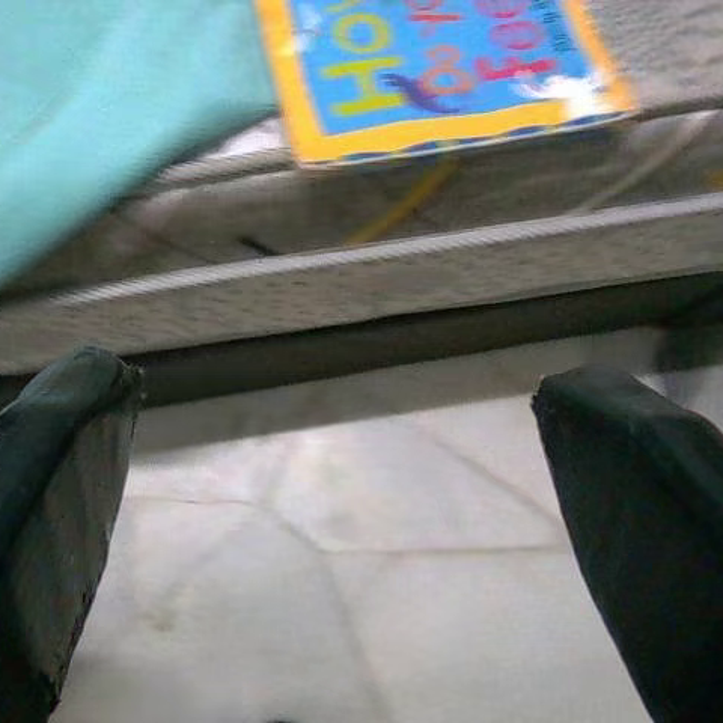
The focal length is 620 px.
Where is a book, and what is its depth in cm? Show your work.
Pixel: (383, 79)
Endpoints: (276, 82), (627, 82)
Apparent size = 627 − 276 = 351 px
Real size ≈ 18.8 cm
Distance from the camera = focal length × real size ÷ apparent size = 620 × 18.8 ÷ 351 = 33.2 cm
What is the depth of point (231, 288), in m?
0.381
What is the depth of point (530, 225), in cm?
37.9
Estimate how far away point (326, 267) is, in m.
0.374
